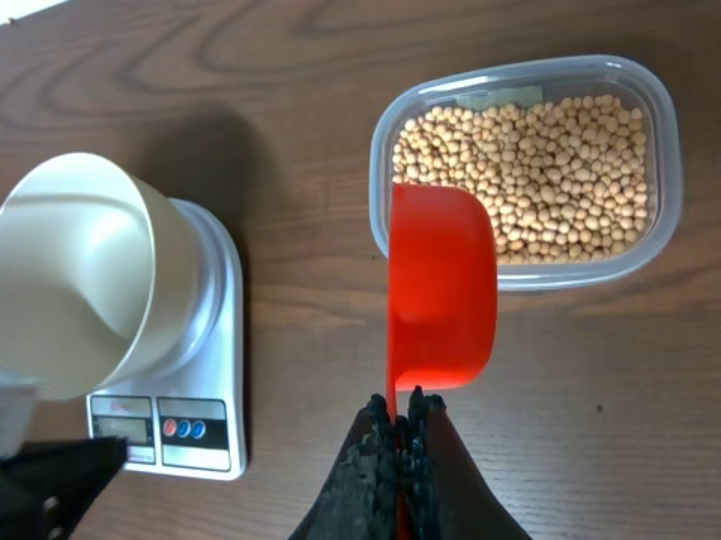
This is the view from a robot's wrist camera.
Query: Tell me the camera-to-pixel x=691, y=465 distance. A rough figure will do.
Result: About 27 cm
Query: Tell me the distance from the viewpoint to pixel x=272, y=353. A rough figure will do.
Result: About 38 cm
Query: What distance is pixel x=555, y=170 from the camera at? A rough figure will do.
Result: About 26 cm
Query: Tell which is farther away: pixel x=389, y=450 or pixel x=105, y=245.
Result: Pixel x=105, y=245
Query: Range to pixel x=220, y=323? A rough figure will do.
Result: About 38 cm
